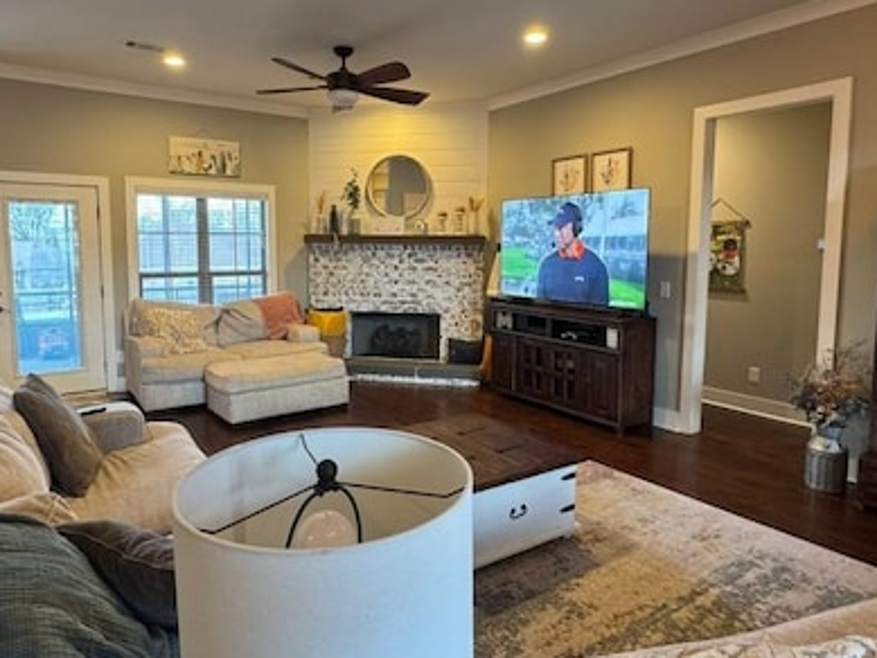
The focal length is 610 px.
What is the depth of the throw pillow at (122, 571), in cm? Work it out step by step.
Endpoints: (72, 522), (175, 632)
Real span ≈ 29.7 cm
Apparent span = √((175 - 72)² + (632 - 522)²) = 151 px
Depth = focal length × real span / apparent span = 610 × 29.7 / 151 = 120.0 cm
